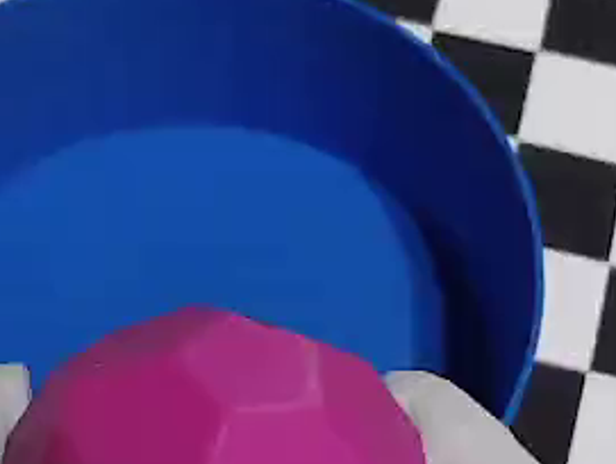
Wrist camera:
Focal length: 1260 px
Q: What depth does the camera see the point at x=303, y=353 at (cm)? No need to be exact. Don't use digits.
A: nine centimetres
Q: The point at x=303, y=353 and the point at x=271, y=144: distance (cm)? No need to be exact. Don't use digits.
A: twelve centimetres
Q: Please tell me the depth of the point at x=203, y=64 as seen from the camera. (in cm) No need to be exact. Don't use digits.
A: twenty centimetres
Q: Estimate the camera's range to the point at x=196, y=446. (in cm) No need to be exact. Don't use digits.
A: nine centimetres
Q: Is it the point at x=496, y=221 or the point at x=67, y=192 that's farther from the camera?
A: the point at x=67, y=192
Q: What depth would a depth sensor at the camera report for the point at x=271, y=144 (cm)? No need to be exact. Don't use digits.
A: twenty-two centimetres
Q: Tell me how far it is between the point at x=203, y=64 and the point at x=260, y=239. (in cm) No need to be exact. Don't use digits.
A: three centimetres
